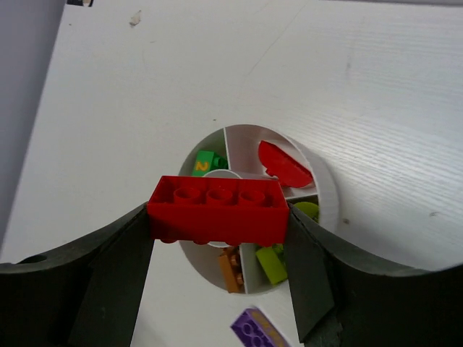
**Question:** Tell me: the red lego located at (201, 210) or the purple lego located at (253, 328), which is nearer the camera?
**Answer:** The red lego.

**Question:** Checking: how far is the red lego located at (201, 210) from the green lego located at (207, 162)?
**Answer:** Around 15.0 centimetres.

